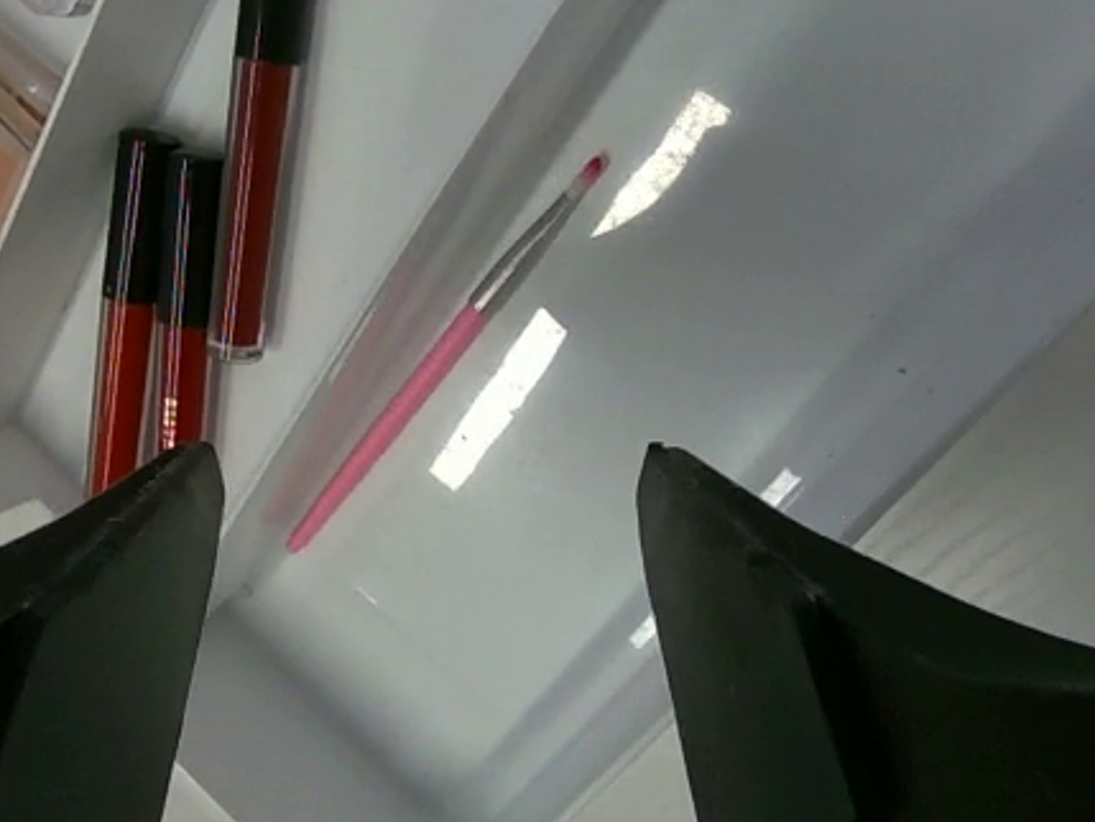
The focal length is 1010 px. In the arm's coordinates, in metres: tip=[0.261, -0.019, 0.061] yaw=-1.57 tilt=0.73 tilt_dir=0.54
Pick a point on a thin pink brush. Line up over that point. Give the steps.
Thin pink brush: at (504, 279)
Spot straight below the gripper: (555, 365)
Error right in the image ≈ -0.011 m
Error up in the image ≈ 0.017 m
Image right, in the arm's axes = (cos(yaw), sin(yaw)) = (cos(-1.57), sin(-1.57)) = (0.001, -1.000)
Image up, in the arm's axes = (-sin(yaw), cos(yaw)) = (1.000, 0.001)
Move = error right × image right + error up × image up = -0.011 × (0.001, -1.000) + 0.017 × (1.000, 0.001) = (0.017, 0.011) m
New position = tip + move = (0.261, -0.019) + (0.017, 0.011) = (0.278, -0.008) m
Length of the move = √(0.017² + 0.011²) = 0.02025 m
Lined up before moving (within 0.02 m)? 0.02025 ≥ 0.02, so no
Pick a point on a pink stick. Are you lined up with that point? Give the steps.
Pink stick: at (465, 330)
Spot straight below the gripper: (555, 365)
Error right in the image ≈ -0.019 m
Error up in the image ≈ 0.006 m
Image right, in the arm's axes = (cos(yaw), sin(yaw)) = (cos(-1.57), sin(-1.57)) = (0.001, -1.000)
Image up, in the arm's axes = (-sin(yaw), cos(yaw)) = (1.000, 0.001)
Move = error right × image right + error up × image up = -0.019 × (0.001, -1.000) + 0.006 × (1.000, 0.001) = (0.006, 0.019) m
New position = tip + move = (0.261, -0.019) + (0.006, 0.019) = (0.267, 0.000) m
Length of the move = √(0.006² + 0.019²) = 0.01992 m
Lined up (within 0.02 m)? 0.01992 < 0.02, so yes
